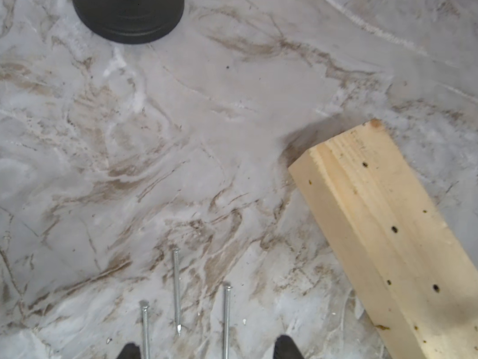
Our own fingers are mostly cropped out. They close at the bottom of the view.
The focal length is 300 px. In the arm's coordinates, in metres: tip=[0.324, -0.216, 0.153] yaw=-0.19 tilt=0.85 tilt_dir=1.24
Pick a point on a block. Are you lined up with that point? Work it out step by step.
Block: at (399, 260)
Going straight down, the gripper lands at: (168, 331)
Error right in the picture ~ 0.167 m
Error up in the picture ~ 0.045 m
Picture right, in the arm's axes = (cos(yaw), sin(yaw)) = (cos(-0.19), sin(-0.19)) = (0.982, -0.189)
Picture up, in the arm's axes = (-sin(yaw), cos(yaw)) = (0.189, 0.982)
Move = error right * picture right + error up * picture up = 0.167 * (0.982, -0.189) + 0.045 * (0.189, 0.982) = (0.172, 0.013) m
New position = tip + move = (0.324, -0.216) + (0.172, 0.013) = (0.496, -0.203) m
Length of the move = sqrt(0.172**2 + 0.013**2) = 0.172 m
Lined up (within 0.02 m)? 0.172 >= 0.02, so no
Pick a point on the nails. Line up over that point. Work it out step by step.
Nails: at (176, 288)
Going straight down, the gripper lands at: (168, 331)
Error right in the picture ~ 0.005 m
Error up in the picture ~ 0.028 m
Picture right, in the arm's axes = (cos(yaw), sin(yaw)) = (cos(-0.19), sin(-0.19)) = (0.982, -0.189)
Picture up, in the arm's axes = (-sin(yaw), cos(yaw)) = (0.189, 0.982)
Move = error right * picture right + error up * picture up = 0.005 * (0.982, -0.189) + 0.028 * (0.189, 0.982) = (0.010, 0.027) m
New position = tip + move = (0.324, -0.216) + (0.010, 0.027) = (0.334, -0.189) m
Length of the move = sqrt(0.010**2 + 0.027**2) = 0.029 m
Lined up before moving (within 0.02 m)? 0.029 >= 0.02, so no
